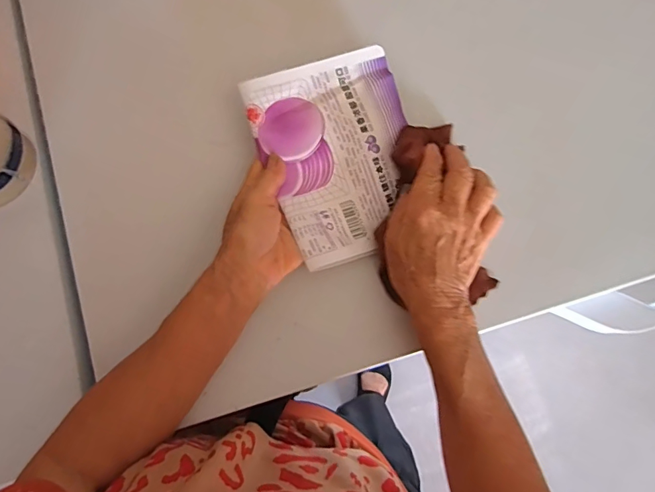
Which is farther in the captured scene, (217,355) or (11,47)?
(11,47)

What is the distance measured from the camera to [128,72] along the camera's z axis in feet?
1.460

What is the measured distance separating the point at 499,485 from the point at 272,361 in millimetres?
186

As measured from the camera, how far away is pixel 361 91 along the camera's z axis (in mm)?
411

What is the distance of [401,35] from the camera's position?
64.5 cm

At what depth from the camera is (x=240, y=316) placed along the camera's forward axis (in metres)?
0.341

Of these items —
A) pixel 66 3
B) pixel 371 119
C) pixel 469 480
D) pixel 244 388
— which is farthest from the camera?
pixel 66 3

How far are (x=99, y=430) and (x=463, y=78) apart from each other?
62.6cm

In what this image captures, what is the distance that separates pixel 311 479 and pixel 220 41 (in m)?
0.416

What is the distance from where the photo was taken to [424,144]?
1.318 feet

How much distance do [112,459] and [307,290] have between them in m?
0.193

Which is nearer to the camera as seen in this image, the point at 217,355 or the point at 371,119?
the point at 217,355

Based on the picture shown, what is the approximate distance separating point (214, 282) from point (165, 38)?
0.959ft

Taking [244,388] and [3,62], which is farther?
[3,62]

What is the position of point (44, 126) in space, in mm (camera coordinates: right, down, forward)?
(-273, -115, 412)

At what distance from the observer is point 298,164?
0.393m

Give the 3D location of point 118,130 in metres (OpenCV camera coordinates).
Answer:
(-0.204, -0.113, 0.422)

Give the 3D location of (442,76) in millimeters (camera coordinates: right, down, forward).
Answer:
(165, -244, 665)

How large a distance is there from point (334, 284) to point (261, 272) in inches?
3.10

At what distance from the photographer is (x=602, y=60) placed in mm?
627

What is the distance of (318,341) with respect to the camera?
38.3 centimetres

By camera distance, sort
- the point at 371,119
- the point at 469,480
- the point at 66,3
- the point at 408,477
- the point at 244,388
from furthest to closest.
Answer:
the point at 408,477, the point at 66,3, the point at 371,119, the point at 244,388, the point at 469,480

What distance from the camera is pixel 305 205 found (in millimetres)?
386
